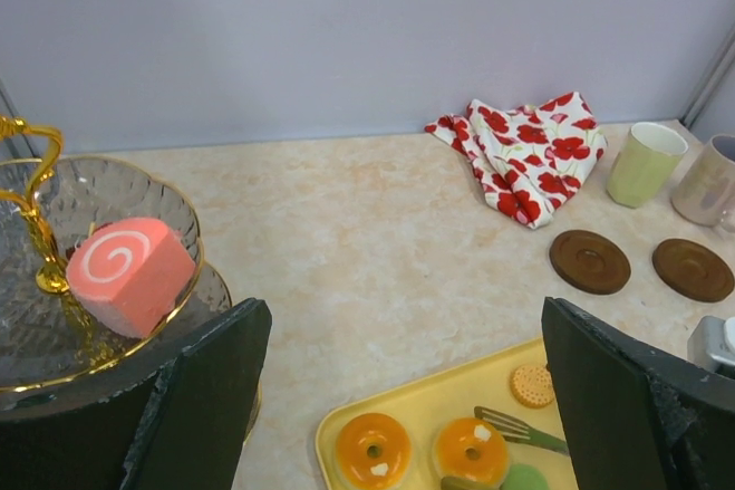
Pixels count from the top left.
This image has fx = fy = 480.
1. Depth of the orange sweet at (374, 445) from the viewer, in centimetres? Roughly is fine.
Estimated at 43 cm.
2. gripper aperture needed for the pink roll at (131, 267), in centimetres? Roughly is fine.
My estimate is 6 cm.
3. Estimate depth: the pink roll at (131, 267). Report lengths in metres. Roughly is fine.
I'd estimate 0.25 m.
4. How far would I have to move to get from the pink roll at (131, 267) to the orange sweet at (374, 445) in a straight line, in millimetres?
271 mm or so.
